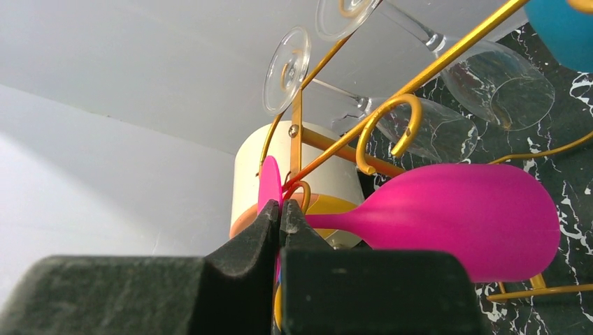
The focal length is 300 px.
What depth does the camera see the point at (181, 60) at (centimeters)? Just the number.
58.9
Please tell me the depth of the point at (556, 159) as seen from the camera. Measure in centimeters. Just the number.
35.3
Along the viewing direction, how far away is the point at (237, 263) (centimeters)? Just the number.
7.4
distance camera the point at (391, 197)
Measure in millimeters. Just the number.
157
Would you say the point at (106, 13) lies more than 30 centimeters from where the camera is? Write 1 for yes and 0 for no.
1
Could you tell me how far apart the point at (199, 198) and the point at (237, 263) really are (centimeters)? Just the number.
79.9
